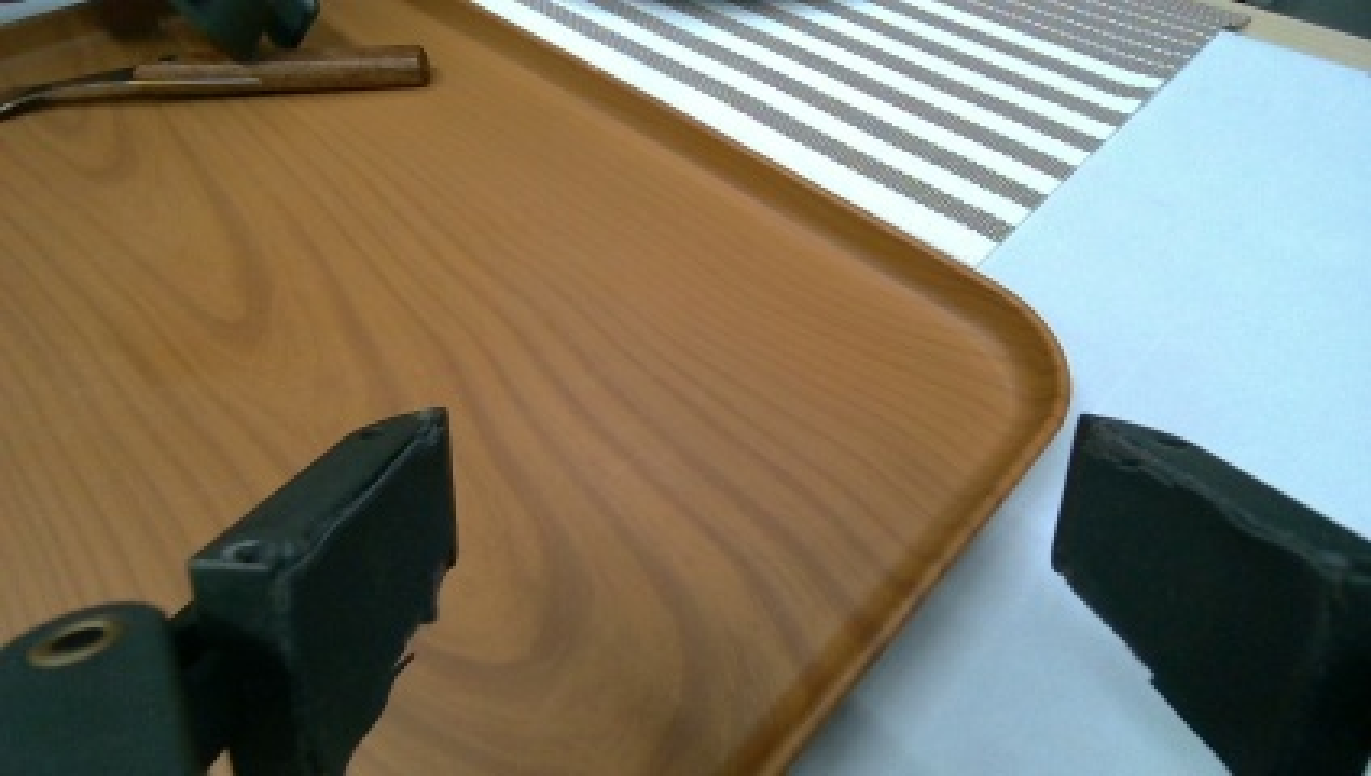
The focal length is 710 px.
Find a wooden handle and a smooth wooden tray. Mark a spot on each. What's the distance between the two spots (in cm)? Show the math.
Wooden handle: at (383, 66), depth ≈ 26.0 cm
Smooth wooden tray: at (755, 396), depth ≈ 17.3 cm
Offset across the image ≈ 17.8 cm
Depth offset = 26.0 - 17.3 = 8.7 cm
Straight-line distance = sqrt(offset across the image^2 + depth offset^2) = sqrt(17.8^2 + 8.7^2) = 19.8 cm
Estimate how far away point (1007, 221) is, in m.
0.222
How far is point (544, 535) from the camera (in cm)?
15.0
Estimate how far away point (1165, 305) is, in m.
0.200
